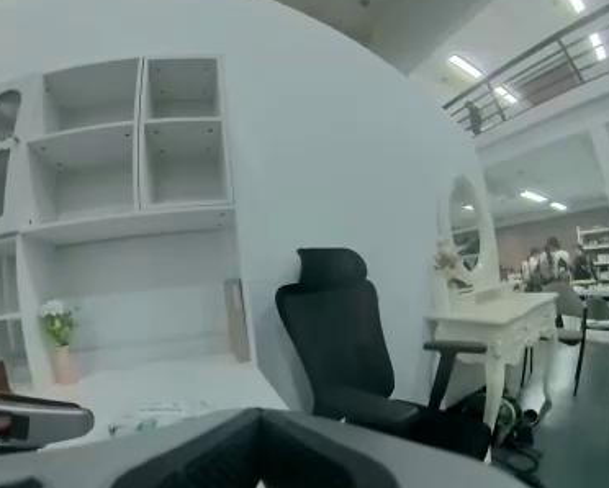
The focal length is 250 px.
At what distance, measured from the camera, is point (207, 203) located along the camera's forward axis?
2.307 feet

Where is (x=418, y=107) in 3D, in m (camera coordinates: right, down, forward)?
(0.796, -0.964, 1.623)

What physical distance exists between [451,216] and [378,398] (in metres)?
1.376

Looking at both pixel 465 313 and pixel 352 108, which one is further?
pixel 352 108

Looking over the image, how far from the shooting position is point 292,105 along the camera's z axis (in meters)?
1.157

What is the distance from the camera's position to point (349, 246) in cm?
113.3

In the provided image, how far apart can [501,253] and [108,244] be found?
5.419m

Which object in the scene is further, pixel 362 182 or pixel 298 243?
pixel 362 182

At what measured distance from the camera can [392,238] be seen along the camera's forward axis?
1.255 metres

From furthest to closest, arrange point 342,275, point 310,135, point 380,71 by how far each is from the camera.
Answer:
point 380,71 > point 310,135 > point 342,275

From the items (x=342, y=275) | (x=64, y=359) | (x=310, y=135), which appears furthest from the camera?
(x=310, y=135)

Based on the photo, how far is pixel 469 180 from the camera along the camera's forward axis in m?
1.605

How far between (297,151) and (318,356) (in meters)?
0.866

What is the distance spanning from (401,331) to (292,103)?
4.088 feet

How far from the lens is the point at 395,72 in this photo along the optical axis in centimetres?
162.2

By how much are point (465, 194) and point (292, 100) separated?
1.303 meters

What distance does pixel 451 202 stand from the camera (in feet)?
4.947

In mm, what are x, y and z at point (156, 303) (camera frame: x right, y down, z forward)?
(-538, 205, 782)

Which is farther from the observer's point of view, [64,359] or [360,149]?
[360,149]

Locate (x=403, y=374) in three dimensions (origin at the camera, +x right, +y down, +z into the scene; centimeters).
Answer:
(53.9, 66.0, 115.3)

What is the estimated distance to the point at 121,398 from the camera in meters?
0.442

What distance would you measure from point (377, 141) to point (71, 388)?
5.609ft

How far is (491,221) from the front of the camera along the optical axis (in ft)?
5.701
